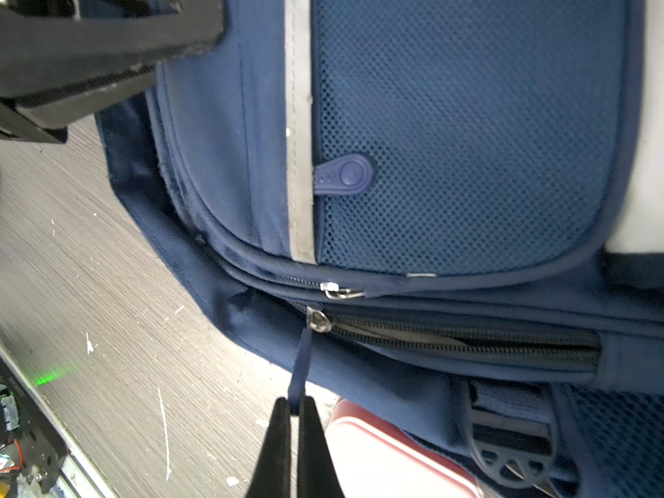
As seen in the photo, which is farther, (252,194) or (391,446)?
(391,446)

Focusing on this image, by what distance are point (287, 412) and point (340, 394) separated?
0.06 metres

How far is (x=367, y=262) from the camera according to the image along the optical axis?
0.366 feet

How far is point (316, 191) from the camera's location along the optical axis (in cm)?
10.8

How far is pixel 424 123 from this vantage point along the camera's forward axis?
99 mm

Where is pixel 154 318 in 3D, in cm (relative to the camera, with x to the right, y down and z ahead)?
(-16.0, 5.9, 23.4)

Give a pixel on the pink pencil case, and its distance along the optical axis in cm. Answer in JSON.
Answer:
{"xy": [386, 460], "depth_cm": 15.8}

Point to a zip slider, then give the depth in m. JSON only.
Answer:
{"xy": [318, 321], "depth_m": 0.134}

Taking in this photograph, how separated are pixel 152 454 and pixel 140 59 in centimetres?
30.4

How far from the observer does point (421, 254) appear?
0.11m

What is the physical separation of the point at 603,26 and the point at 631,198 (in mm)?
48

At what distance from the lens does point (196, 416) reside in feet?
0.74

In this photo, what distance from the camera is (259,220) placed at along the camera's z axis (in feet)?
0.39

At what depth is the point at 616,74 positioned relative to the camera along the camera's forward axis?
0.09 meters

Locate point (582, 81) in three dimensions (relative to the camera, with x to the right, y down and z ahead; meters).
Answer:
(0.073, -0.046, 0.091)

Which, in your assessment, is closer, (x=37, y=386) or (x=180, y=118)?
(x=180, y=118)

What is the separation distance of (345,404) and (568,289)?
127 mm

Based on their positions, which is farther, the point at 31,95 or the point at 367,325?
the point at 367,325

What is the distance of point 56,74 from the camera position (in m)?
0.07
